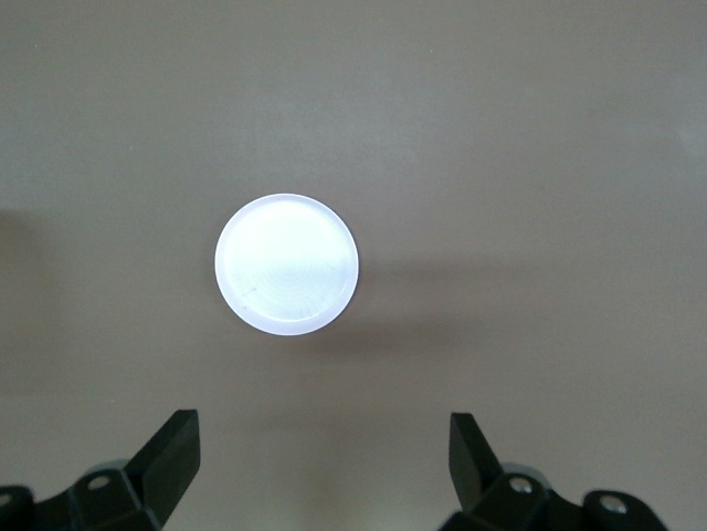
Question: How far does the white plate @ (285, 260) lie from the point of view of this shot, in inches?
Answer: That's 21.8 in.

Question: How much left-right adjustment before the fingers are lined up with the white plate, in inches?
Answer: Just about 3.0 in to the left.

